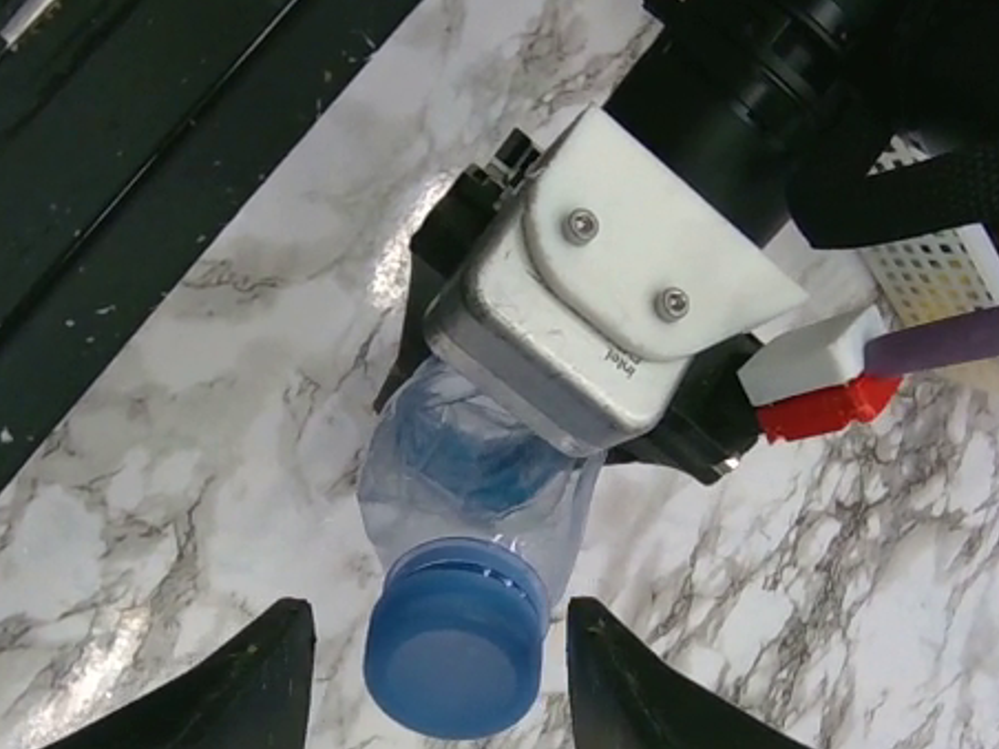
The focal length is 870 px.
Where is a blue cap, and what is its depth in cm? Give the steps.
Position in the image: (458, 621)
Opposite edges: (444, 736), (468, 541)
Span in pixels = sqrt((468 - 444)^2 + (736 - 541)^2) = 196 px
Real span: about 3.5 cm
Depth = focal length * real span / span in pixels = 870 * 3.5 / 196 = 15.5 cm
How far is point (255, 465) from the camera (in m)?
0.381
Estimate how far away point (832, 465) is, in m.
0.526
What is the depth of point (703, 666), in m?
0.498
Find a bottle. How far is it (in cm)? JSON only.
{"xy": [474, 507], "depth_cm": 18.2}
